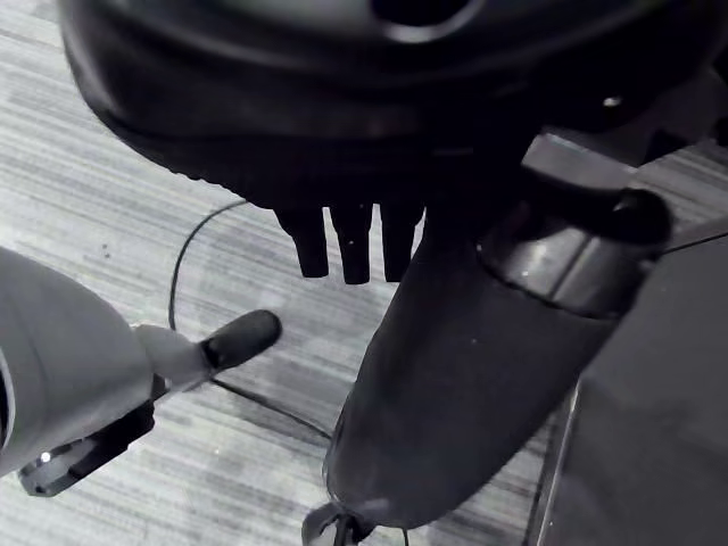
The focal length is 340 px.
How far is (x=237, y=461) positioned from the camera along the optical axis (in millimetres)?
574

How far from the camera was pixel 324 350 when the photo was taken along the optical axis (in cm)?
60.5

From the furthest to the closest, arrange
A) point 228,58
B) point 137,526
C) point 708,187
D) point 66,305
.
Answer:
1. point 708,187
2. point 137,526
3. point 66,305
4. point 228,58

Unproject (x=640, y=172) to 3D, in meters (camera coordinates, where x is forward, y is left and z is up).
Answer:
(0.682, -0.515, 0.223)

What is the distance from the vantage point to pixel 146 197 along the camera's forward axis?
607 millimetres

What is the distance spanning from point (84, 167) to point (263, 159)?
758 mm

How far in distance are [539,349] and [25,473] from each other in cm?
37.7

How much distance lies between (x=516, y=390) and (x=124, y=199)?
0.724 metres

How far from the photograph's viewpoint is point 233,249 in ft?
2.000

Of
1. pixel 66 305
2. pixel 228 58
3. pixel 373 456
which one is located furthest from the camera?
pixel 66 305

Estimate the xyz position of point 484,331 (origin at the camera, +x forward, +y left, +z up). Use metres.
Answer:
(0.087, -0.026, -0.012)

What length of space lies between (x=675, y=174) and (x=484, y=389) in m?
0.851

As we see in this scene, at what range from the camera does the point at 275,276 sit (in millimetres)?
612

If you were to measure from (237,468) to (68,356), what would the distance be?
47.9 centimetres

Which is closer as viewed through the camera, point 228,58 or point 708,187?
point 228,58

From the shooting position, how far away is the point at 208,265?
0.602m

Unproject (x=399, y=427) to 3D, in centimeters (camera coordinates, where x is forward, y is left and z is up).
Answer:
(12.7, -0.7, -5.3)

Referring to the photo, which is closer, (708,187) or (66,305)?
(66,305)

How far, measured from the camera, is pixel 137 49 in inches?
2.11

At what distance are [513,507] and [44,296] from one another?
694 mm

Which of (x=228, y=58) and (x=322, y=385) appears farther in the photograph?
(x=322, y=385)

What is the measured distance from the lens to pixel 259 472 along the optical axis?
574 mm

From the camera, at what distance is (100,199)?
59.9cm
